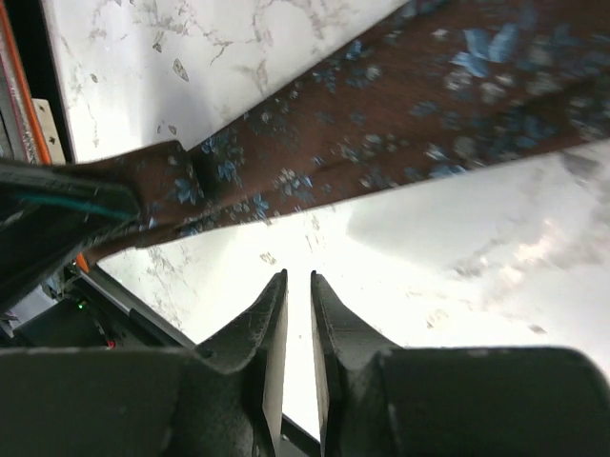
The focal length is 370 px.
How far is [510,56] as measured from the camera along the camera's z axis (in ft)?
0.312

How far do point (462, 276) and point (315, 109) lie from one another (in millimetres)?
87

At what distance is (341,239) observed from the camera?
0.565 feet

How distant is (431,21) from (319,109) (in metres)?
0.044

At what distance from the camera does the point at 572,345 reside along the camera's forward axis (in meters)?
0.137

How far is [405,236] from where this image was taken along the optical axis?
0.153 meters

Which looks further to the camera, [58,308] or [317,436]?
[58,308]

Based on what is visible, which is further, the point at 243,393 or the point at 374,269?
the point at 374,269

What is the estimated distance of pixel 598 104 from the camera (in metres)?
0.095

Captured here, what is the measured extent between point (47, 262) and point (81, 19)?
0.142m

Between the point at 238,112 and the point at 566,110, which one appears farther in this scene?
the point at 238,112

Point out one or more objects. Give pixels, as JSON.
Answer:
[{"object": "tie strip", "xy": [428, 106]}]

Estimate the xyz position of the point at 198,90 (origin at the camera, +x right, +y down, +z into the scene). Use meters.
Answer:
(-0.050, -0.066, 0.176)

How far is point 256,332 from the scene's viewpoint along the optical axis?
3.43 inches

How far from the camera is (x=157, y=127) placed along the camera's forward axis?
0.204 m

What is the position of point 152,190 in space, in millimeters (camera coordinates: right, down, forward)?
(-63, -16, 156)

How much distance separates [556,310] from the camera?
0.134m

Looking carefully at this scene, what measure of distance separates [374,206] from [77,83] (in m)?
0.198
